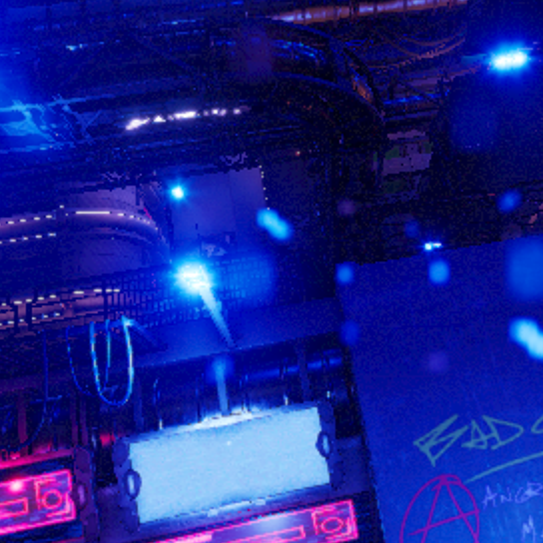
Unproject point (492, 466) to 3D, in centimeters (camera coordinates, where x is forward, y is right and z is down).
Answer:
(1084, 396, 347)

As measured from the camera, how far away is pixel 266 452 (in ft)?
37.0

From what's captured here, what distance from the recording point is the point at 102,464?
12268mm

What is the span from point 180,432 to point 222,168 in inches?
777

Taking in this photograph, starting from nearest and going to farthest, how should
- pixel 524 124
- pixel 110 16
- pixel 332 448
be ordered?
pixel 332 448 < pixel 524 124 < pixel 110 16

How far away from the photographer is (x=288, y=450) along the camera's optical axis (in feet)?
36.9

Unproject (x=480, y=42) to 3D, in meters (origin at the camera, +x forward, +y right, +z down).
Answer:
(15.03, 5.18, -5.62)

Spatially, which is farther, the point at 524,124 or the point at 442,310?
the point at 524,124

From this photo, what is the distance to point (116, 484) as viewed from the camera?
11.9 metres

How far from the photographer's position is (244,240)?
155 feet

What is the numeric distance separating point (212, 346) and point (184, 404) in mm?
1178

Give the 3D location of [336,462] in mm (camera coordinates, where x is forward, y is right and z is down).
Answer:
(11073, 1205, 3321)

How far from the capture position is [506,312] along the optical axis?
457 inches

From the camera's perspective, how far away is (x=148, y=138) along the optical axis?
28002 millimetres

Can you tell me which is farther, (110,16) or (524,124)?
(110,16)

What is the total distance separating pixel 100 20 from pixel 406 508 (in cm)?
4801

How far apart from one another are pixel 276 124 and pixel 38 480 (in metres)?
19.3

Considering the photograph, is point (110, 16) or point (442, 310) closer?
point (442, 310)

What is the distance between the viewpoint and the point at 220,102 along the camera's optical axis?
21.3 meters

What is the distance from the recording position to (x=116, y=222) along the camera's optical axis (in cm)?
3930

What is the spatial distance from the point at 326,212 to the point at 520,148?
12142 millimetres

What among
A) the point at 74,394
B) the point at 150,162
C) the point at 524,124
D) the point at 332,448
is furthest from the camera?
the point at 150,162

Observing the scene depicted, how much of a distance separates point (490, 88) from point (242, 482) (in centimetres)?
1241
